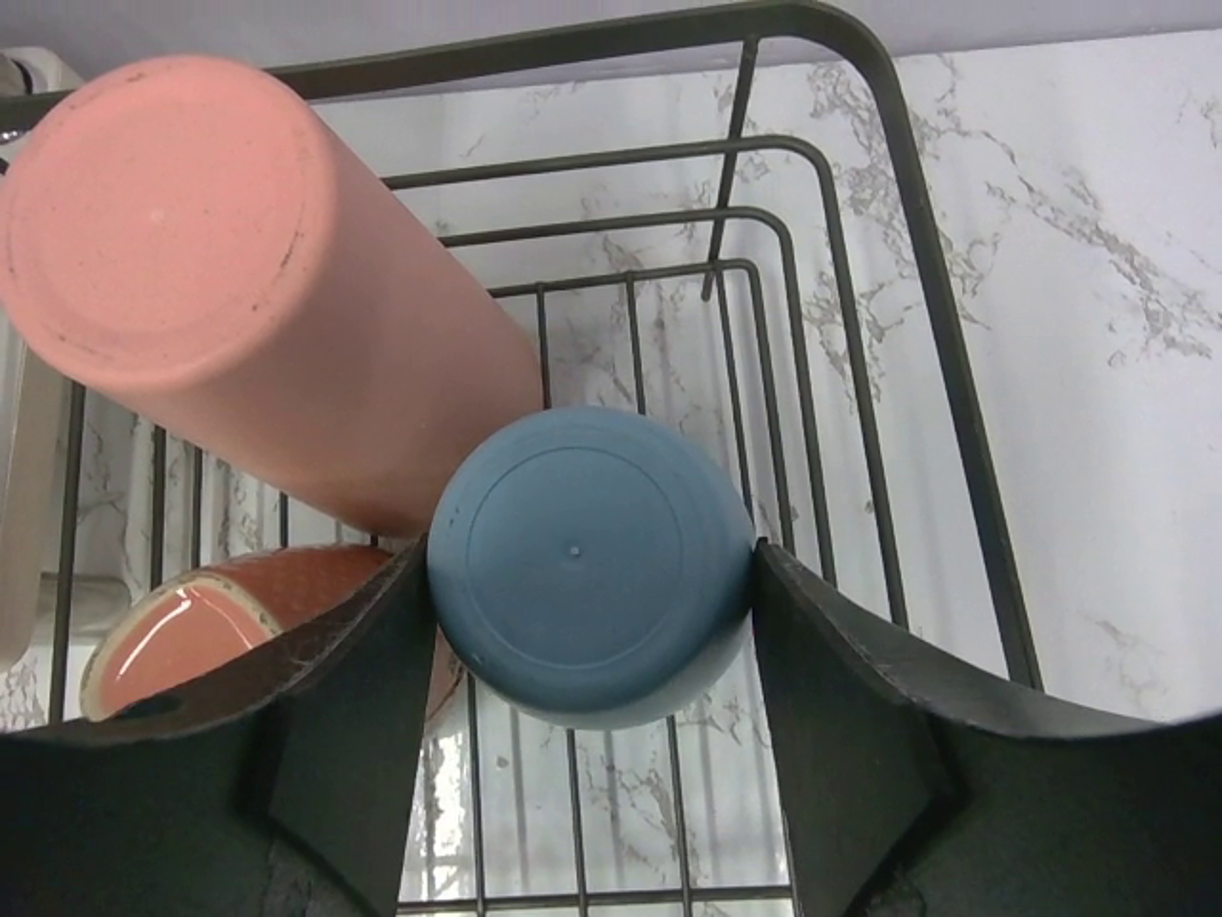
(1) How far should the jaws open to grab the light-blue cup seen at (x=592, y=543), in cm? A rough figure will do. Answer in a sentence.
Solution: The true width of the light-blue cup seen at (x=592, y=543) is 6 centimetres.
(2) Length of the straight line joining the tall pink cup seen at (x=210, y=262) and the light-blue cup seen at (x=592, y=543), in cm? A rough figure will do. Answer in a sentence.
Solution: A straight line from the tall pink cup seen at (x=210, y=262) to the light-blue cup seen at (x=592, y=543) would be 8 centimetres long.
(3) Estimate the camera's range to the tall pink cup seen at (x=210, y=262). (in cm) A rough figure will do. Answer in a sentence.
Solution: In camera coordinates, the tall pink cup seen at (x=210, y=262) has a depth of 12 centimetres.
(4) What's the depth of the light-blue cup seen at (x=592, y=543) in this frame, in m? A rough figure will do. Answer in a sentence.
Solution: The camera sees the light-blue cup seen at (x=592, y=543) at a depth of 0.13 metres.
